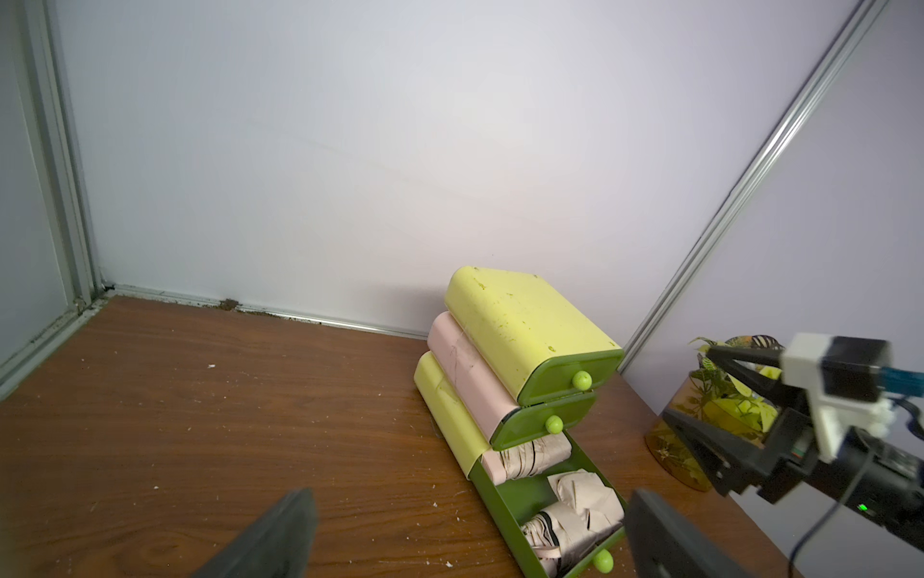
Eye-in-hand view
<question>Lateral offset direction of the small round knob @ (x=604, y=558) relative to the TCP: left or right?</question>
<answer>To bring the tool in line with the small round knob @ (x=604, y=558), nudge it right.</answer>
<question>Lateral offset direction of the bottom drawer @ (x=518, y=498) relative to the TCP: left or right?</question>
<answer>To bring the tool in line with the bottom drawer @ (x=518, y=498), nudge it right.</answer>
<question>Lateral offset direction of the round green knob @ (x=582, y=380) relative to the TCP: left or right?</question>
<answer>To bring the tool in line with the round green knob @ (x=582, y=380), nudge it right.</answer>
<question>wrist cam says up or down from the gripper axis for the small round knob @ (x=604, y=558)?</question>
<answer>Aiming the end effector at the small round knob @ (x=604, y=558) requires, in the camera image, a move down.</answer>
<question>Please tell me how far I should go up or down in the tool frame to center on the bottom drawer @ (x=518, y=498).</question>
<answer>To bring the jaws onto the bottom drawer @ (x=518, y=498) vertically in the wrist view, the gripper should travel 33.4 cm down.</answer>
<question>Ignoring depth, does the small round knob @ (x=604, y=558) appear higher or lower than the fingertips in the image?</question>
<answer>In the image, the small round knob @ (x=604, y=558) appears lower than the fingertips.</answer>
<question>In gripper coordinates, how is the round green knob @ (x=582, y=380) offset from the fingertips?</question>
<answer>In the end effector's own frame, reaching the round green knob @ (x=582, y=380) takes a move of 14.8 cm right, 16.4 cm down and 25.9 cm forward.</answer>
